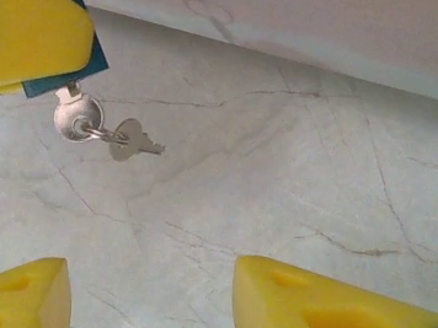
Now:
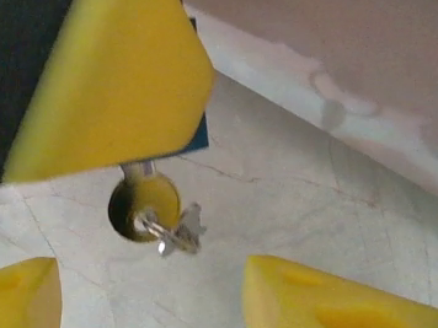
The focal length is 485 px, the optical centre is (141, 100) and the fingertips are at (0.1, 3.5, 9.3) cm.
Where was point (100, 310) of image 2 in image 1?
[127, 240]
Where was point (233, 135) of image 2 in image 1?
[203, 75]
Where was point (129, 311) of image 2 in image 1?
[148, 235]
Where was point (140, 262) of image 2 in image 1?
[150, 194]
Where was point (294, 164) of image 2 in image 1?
[252, 81]
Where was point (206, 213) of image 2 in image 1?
[192, 140]
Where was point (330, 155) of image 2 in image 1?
[277, 66]
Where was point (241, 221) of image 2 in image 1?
[220, 138]
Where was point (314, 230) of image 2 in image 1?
[276, 129]
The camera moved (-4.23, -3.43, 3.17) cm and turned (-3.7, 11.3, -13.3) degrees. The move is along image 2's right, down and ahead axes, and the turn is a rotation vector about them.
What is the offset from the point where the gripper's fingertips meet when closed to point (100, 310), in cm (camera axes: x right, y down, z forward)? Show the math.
Same point in image 1: (127, 240)
Lens distortion: small
Corrected for the turn = (127, 240) rotated by (3.7, -11.3, 13.3) degrees = (2, 192)
Parallax in y = 192 - 310 = -118 px
Pixels from centre = 192 - 100 = 92 px
Depth = (focal length · move down - pixels from centre · move ahead) / parallax = (485 · (-3.43) - 92 · 3.17) / (-118) = (-1663.55 - 291.64) / (-118) = -1955.19 / (-118) = 16.6 cm
Right of the camera = (x - centre x) · depth / focal length = (100 - 141) · 16.6 / 485 = -1.4 cm
Down from the camera = (y - centre y) · depth / focal length = (310 - 100) · 16.6 / 485 = 7.2 cm
Offset = (right, down, depth) - fingertips = (-1.4, 7.2, 16.6) - (0.1, 3.5, 9.3) = (-1.5, 3.7, 7.3) cm
If I closed now, would that point be between the fingertips? no
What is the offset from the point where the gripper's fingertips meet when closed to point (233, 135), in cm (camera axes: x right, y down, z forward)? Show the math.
Same point in image 1: (203, 75)
Lens distortion: small
Corrected for the turn = (203, 75) rotated by (3.7, -11.3, 13.3) degrees = (116, 48)
Parallax in x = 116 - 233 = -117 px
Pixels from centre = 116 - 141 = -25 px
Depth = (focal length · move right - pixels from centre · move ahead) / parallax = (485 · (-4.23) - (-25) · 3.17) / (-117) = (-2051.55 - (-79.25)) / (-117) = -1972.3 / (-117) = 16.9 cm
Right of the camera = (x - centre x) · depth / focal length = (233 - 141) · 16.9 / 485 = 3.2 cm
Down from the camera = (y - centre y) · depth / focal length = (135 - 100) · 16.9 / 485 = 1.2 cm
Offset = (right, down, depth) - fingertips = (3.2, 1.2, 16.9) - (0.1, 3.5, 9.3) = (3.1, -2.3, 7.6) cm
If I closed now, would that point be between the fingertips? no
